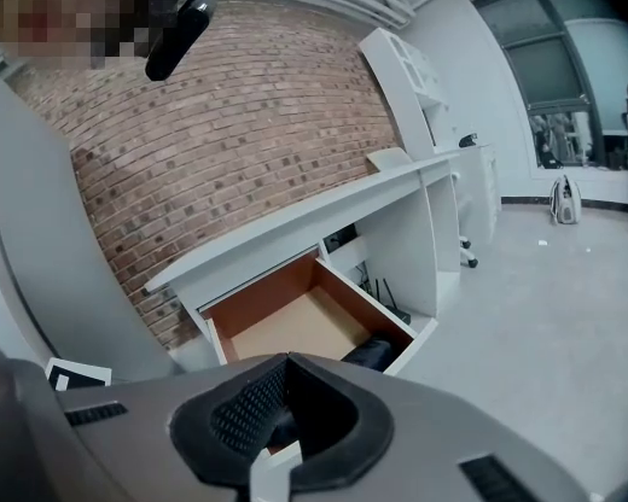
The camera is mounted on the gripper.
Question: Which object, the spot at pixel (368,337) or the spot at pixel (163,369), has more distance to the camera?
Answer: spot at pixel (163,369)

Question: The spot at pixel (191,304) or the spot at pixel (134,360), farther from camera?
Answer: spot at pixel (134,360)

Question: How big is the depth gap between the spot at pixel (360,239) and the spot at pixel (157,208)? Give it in cm. Leave out the unit.
Answer: 40.2

Question: please estimate depth for the spot at pixel (250,263)
Give it in cm. Leave out the unit.
Answer: 33.7

